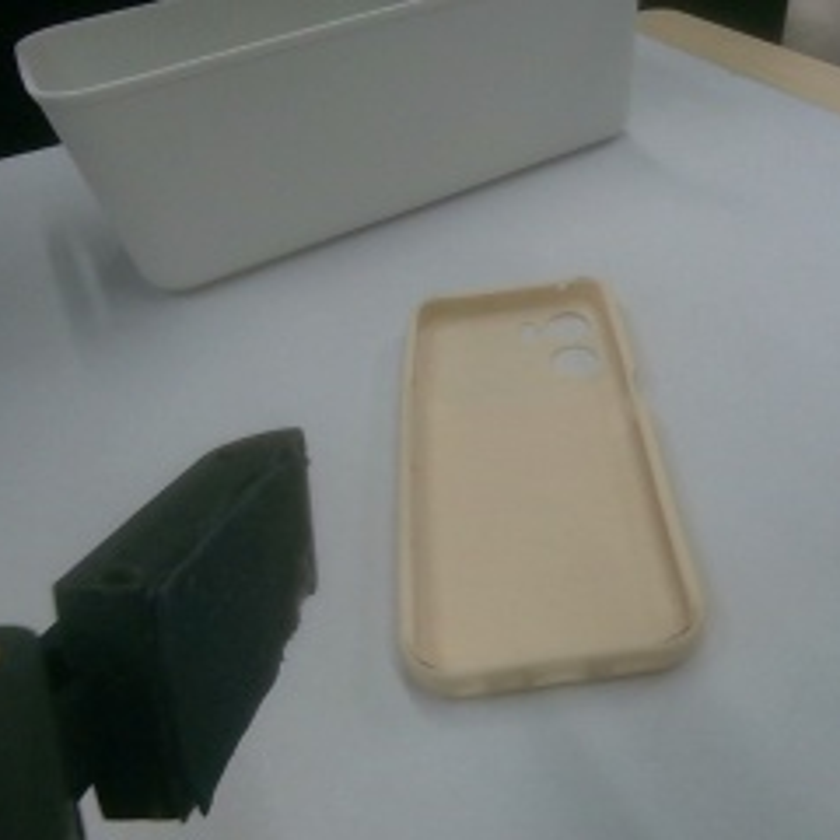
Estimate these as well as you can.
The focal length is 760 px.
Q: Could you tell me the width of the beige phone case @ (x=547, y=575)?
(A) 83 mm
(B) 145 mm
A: A
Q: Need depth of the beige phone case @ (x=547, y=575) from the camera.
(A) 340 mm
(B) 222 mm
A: B
